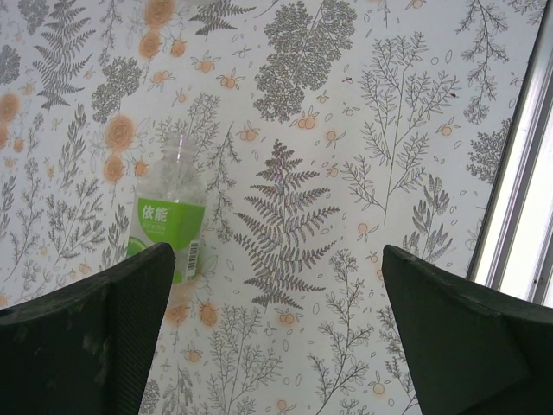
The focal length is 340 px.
> To approach the open-necked green-labelled bottle located at (169,220) from the side away from the metal rail located at (510,173), do I come in from the right or left, in the camera view?
left
> To tow the metal rail located at (510,173) toward the nearer side edge of the picture, do you pull it left?
no
> Suppose the arm on whichever side of the frame is closer handles the open-necked green-labelled bottle located at (169,220). Is that the right-side arm?
no
